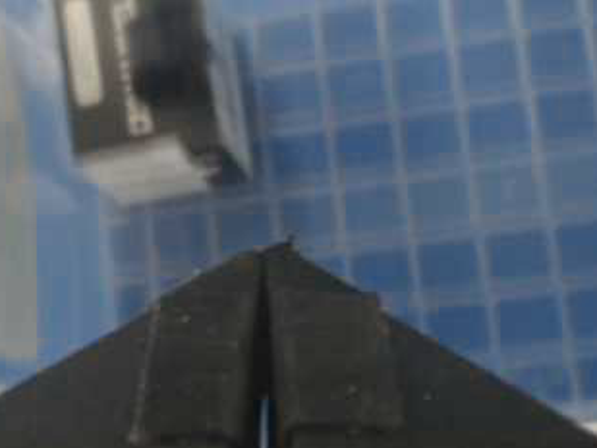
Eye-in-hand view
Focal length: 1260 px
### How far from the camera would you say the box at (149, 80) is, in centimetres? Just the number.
38.5

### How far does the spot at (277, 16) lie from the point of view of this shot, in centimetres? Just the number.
43.5

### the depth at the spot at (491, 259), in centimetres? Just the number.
41.1

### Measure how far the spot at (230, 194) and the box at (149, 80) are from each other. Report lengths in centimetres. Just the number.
5.7

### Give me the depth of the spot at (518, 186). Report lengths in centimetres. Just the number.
41.5

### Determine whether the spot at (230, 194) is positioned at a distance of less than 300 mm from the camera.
No

